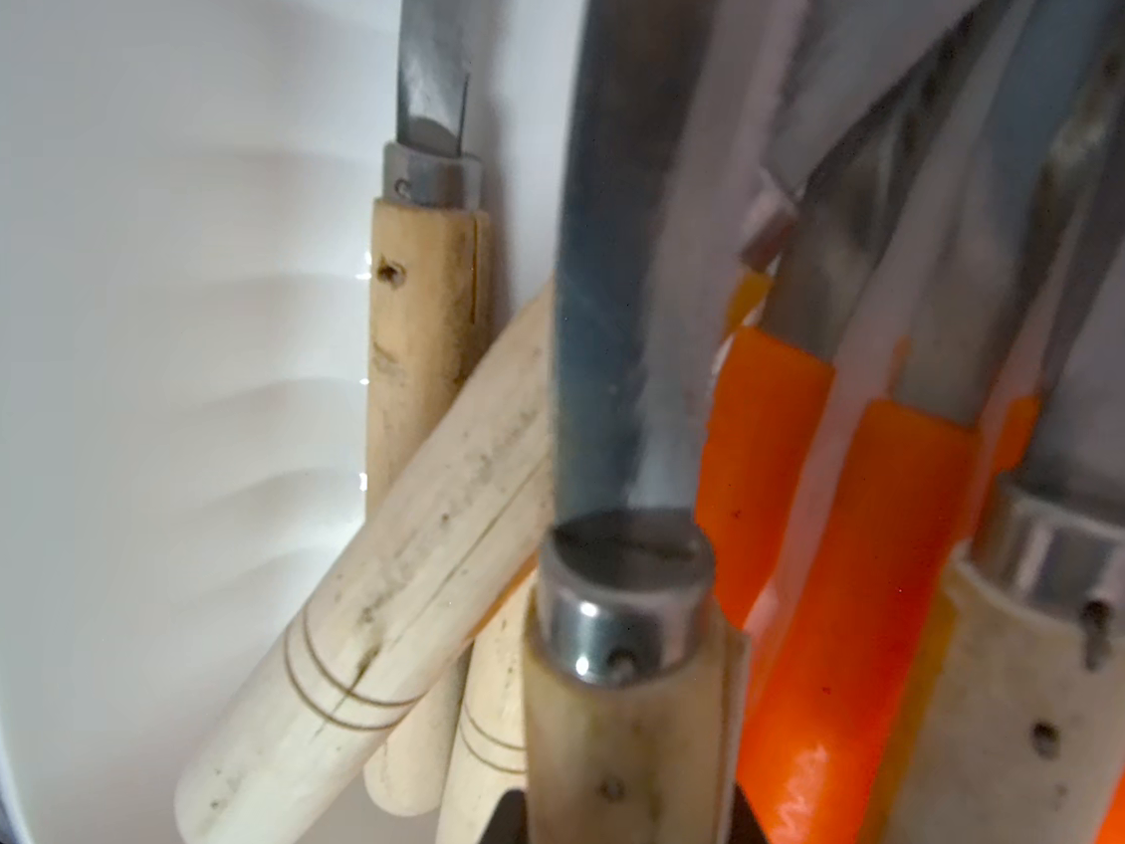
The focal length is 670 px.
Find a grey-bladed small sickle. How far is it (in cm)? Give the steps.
Position in the image: (439, 92)
Opposite edges: (402, 3), (480, 15)
Span in the image = √((480 − 402)² + (15 − 3)²) = 79 px
Real span ≈ 1.3 cm
Depth = focal length × real span ÷ span in the image = 670 × 1.3 ÷ 79 = 11.0 cm
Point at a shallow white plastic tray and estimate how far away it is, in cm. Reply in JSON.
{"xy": [120, 42], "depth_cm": 9.4}
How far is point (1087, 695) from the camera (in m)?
0.069
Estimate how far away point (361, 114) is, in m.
0.120
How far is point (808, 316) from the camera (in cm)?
9.9
